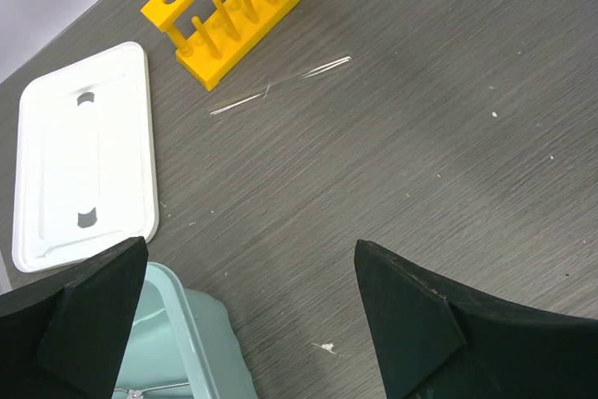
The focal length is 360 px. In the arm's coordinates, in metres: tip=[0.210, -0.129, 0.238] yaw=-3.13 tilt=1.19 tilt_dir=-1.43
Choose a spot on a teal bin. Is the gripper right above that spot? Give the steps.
Teal bin: at (183, 359)
Going straight down, the gripper lands at: (321, 281)
Error right in the picture ≈ -0.073 m
Error up in the picture ≈ -0.057 m
Picture right, in the arm's axes = (cos(yaw), sin(yaw)) = (cos(-3.13), sin(-3.13)) = (-1.000, -0.012)
Picture up, in the arm's axes = (-sin(yaw), cos(yaw)) = (0.012, -1.000)
Move = error right · picture right + error up · picture up = -0.073 · (-1.000, -0.012) + (-0.057) · (0.012, -1.000) = (0.072, 0.058) m
Goal = tip + move = (0.210, -0.129) + (0.072, 0.058) = (0.282, -0.071) m
Distance to move = √(0.072² + 0.058²) = 0.092 m
Lined up (within 0.02 m)? 0.092 ≥ 0.02, so no
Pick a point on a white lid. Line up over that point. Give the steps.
White lid: at (85, 199)
Going straight down, the gripper lands at: (321, 281)
Error right in the picture ≈ -0.299 m
Error up in the picture ≈ 0.111 m
Picture right, in the arm's axes = (cos(yaw), sin(yaw)) = (cos(-3.13), sin(-3.13)) = (-1.000, -0.012)
Picture up, in the arm's axes = (-sin(yaw), cos(yaw)) = (0.012, -1.000)
Move = error right · picture right + error up · picture up = -0.299 · (-1.000, -0.012) + 0.111 · (0.012, -1.000) = (0.300, -0.107) m
Goal = tip + move = (0.210, -0.129) + (0.300, -0.107) = (0.510, -0.236) m
Distance to move = √(0.300² + (-0.107)²) = 0.319 m
Lined up already (within 0.02 m)? 0.319 ≥ 0.02, so no
